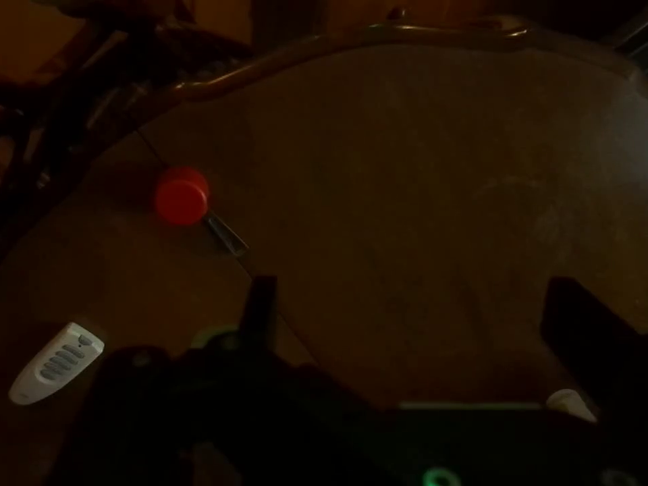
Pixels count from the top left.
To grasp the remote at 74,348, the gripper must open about 1.9 in.
